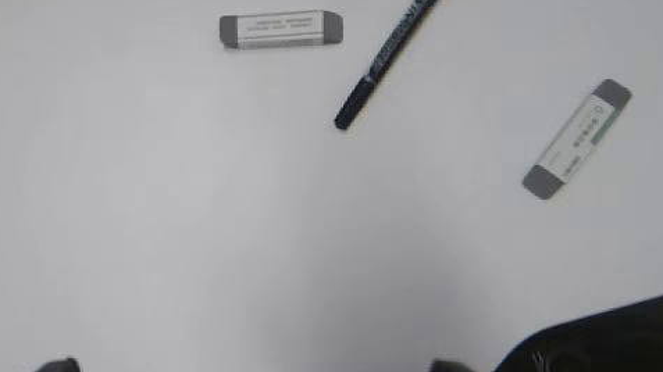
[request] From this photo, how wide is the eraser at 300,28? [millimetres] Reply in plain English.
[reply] The span of the eraser at 300,28 from edge to edge is 17 millimetres.
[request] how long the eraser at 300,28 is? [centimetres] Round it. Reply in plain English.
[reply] The longest visible dimension of the eraser at 300,28 is 6 centimetres.
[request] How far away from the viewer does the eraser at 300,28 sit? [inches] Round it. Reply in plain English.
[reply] The depth of the eraser at 300,28 is 14 inches.
